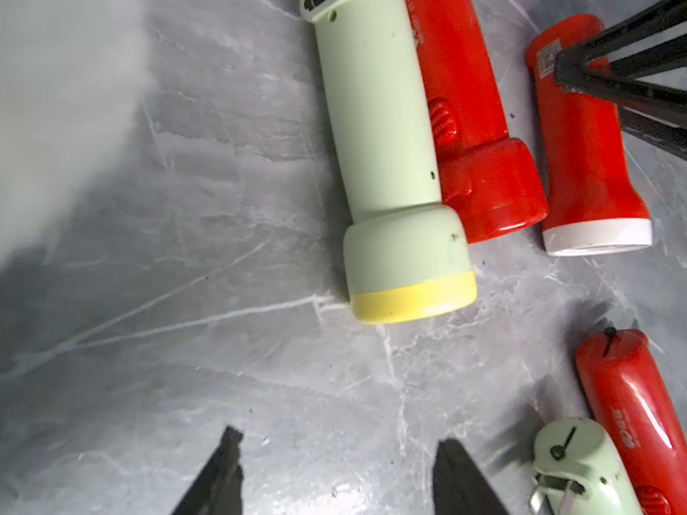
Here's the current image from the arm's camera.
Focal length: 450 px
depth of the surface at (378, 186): 0.152m
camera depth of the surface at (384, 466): 0.184m
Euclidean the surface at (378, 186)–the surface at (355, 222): 0.016m
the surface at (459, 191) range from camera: 0.167m
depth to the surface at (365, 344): 0.183m
